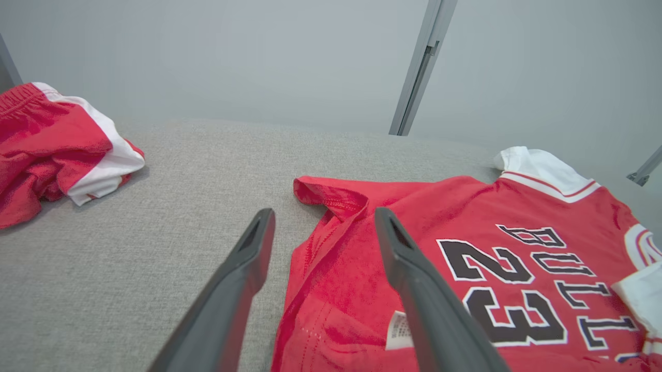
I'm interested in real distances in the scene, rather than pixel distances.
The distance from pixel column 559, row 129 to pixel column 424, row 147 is seventy-one centimetres.
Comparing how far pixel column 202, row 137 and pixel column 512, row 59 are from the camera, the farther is pixel column 512, row 59.
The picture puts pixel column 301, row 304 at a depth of sixteen centimetres.
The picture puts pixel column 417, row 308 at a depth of seven centimetres.
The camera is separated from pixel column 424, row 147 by forty-three centimetres.
